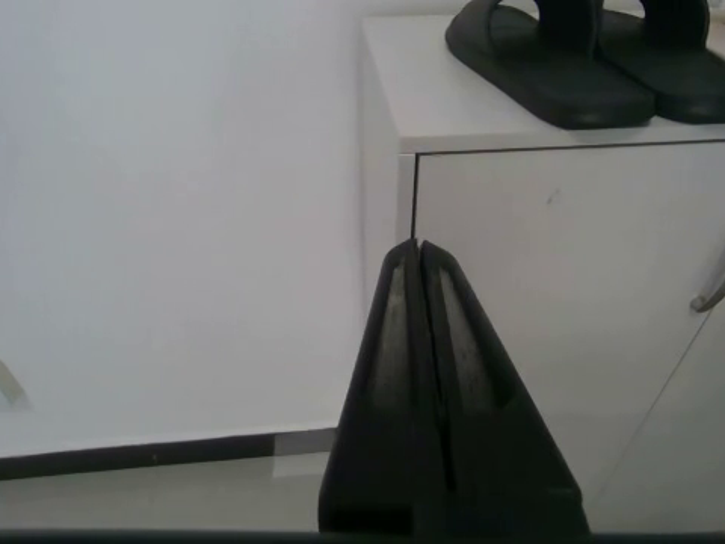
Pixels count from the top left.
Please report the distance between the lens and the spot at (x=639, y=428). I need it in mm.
543 millimetres
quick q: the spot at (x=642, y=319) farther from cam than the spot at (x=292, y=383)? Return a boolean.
false
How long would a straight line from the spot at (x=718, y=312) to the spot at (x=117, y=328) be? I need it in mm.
778 millimetres
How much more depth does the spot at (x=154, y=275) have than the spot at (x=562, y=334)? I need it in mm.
297 millimetres
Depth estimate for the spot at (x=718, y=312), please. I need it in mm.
424 millimetres
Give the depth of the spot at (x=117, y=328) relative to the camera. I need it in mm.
766 millimetres
